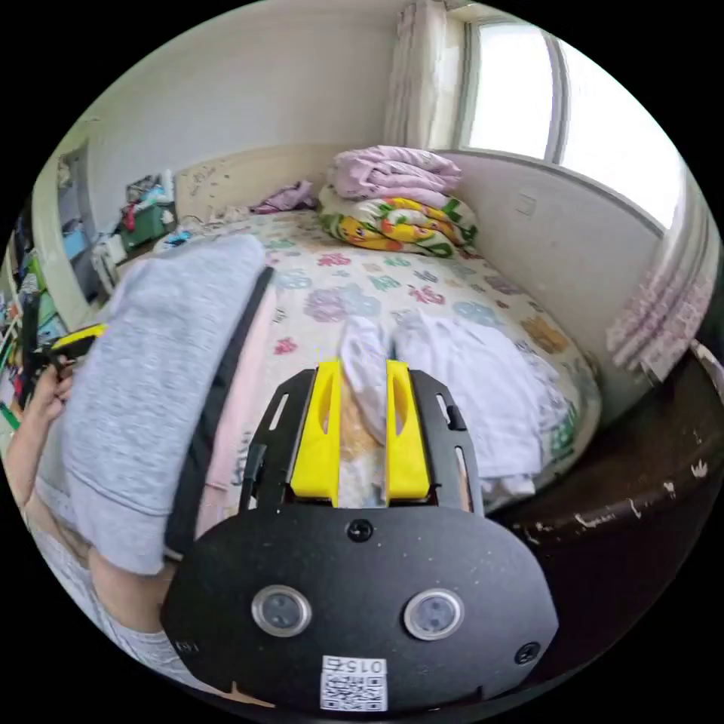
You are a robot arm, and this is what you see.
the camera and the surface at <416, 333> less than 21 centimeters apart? Nope
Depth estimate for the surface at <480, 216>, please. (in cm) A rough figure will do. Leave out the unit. 109
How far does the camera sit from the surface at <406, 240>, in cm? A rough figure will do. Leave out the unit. 106
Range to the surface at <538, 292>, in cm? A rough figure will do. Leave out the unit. 86
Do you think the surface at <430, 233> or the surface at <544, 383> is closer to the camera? surface at <544, 383>
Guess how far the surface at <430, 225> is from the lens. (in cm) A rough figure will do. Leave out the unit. 105
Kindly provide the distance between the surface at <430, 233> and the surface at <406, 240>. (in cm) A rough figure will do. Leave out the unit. 16
